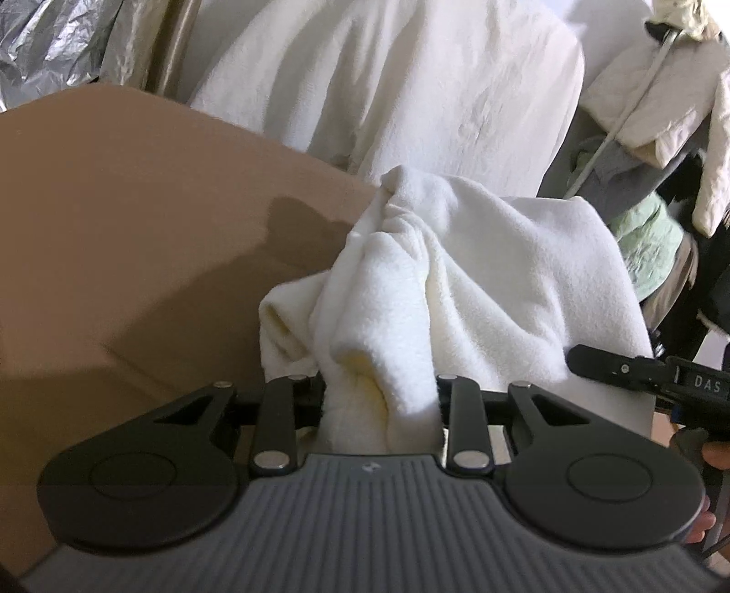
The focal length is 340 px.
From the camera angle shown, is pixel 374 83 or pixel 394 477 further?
pixel 374 83

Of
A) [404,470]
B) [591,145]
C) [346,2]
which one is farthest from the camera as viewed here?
[591,145]

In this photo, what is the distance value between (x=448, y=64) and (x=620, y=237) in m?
0.77

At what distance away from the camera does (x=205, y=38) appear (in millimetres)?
744

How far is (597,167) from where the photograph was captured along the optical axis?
0.79 m

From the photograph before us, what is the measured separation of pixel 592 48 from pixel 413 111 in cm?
84.1

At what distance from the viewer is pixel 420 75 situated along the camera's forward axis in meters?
0.56

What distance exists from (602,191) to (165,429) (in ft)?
3.58

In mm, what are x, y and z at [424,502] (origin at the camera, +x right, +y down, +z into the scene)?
(10, 39, 53)

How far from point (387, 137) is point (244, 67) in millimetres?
369

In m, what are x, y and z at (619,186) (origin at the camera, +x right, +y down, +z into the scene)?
(0.723, -0.310, 0.753)

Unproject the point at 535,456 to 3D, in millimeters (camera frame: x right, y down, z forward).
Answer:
(35, 35, 60)

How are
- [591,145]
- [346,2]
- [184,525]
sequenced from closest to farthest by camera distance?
[184,525]
[346,2]
[591,145]

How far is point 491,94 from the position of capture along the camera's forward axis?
0.62 m

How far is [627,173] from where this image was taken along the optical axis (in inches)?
28.43

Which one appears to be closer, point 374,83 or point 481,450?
point 481,450

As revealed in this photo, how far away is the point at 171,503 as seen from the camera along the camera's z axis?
0.04m

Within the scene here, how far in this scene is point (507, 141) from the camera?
26.70 inches

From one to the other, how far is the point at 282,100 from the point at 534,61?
593 millimetres

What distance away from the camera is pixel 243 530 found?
45mm

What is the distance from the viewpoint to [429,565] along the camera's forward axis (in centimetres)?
4.0

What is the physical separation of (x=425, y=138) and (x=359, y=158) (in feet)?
0.47

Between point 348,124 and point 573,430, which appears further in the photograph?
point 348,124
